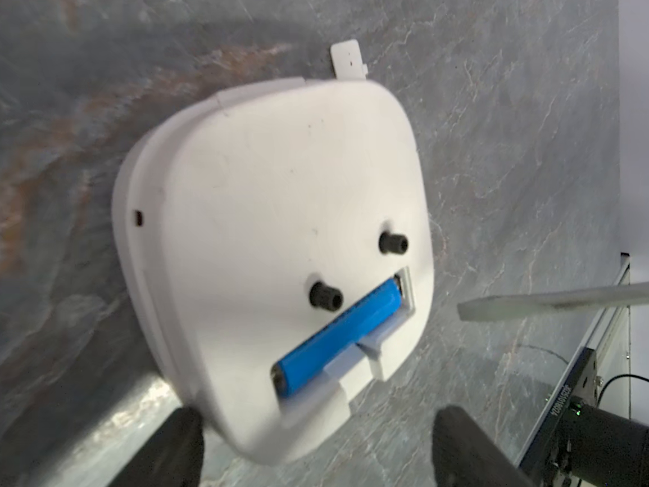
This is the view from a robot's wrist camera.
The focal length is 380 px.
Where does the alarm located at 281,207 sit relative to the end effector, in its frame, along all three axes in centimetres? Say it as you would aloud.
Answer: Left one centimetre, then up five centimetres, then forward two centimetres
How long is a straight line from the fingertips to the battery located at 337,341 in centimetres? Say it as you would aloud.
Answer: Two centimetres
